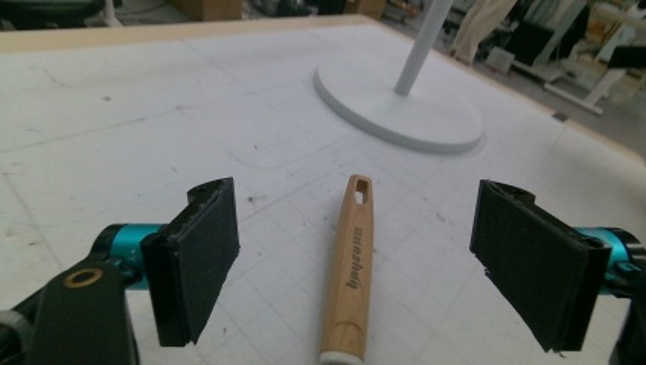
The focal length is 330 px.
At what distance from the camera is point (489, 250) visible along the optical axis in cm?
9.5

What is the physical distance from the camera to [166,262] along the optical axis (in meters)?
0.06

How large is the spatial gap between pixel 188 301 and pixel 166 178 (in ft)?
0.57

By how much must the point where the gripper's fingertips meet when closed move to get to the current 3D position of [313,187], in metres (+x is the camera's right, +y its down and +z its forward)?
(-0.017, -0.003, 0.135)

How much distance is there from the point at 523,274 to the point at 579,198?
33.9cm

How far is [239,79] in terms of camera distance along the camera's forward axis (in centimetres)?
34.3

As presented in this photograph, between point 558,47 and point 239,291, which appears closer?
point 239,291

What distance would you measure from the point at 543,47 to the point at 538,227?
383.8 centimetres

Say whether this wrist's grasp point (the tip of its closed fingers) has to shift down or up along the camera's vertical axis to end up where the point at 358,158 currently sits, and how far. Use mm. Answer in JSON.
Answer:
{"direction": "up", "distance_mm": 28}

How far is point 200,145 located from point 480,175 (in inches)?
10.15

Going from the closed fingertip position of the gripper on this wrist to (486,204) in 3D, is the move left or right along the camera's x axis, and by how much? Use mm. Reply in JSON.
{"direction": "right", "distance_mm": 39}

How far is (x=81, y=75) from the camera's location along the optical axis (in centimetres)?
28.1

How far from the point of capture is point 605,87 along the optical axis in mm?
2831

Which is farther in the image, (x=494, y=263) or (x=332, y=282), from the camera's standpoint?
(x=332, y=282)

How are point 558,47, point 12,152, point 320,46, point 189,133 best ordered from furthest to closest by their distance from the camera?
point 558,47 > point 320,46 > point 189,133 > point 12,152

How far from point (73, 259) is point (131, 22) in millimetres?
2175

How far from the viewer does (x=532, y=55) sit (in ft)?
10.31

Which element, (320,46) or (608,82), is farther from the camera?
(608,82)

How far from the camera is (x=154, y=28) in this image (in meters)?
0.39

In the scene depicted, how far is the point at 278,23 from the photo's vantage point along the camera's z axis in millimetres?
503

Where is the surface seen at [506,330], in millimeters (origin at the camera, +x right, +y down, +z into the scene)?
(110, 89, 197)

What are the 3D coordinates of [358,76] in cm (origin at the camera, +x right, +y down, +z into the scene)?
(4.3, -12.7, 39.7)

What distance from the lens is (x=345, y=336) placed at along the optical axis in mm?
153

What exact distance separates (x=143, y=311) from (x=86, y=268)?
10.8 centimetres

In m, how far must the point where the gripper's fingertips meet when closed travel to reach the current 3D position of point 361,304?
0.08

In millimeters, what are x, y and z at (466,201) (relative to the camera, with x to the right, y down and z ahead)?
(124, 16, 285)

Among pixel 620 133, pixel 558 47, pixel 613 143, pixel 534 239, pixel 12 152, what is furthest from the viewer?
pixel 558 47
